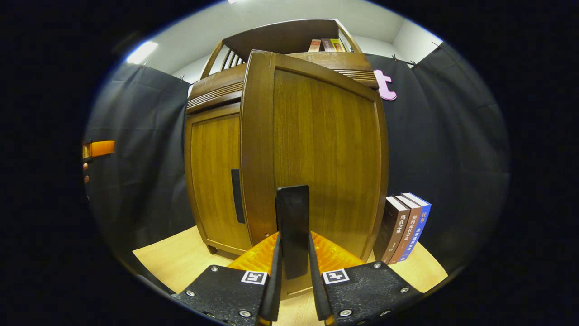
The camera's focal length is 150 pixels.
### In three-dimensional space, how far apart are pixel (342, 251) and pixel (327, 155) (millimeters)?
143

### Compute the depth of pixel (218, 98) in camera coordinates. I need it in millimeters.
344

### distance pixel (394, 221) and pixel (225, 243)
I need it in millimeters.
573

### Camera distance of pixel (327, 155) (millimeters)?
199

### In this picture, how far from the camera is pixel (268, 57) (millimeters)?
147

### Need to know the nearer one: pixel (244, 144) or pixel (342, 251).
pixel (342, 251)

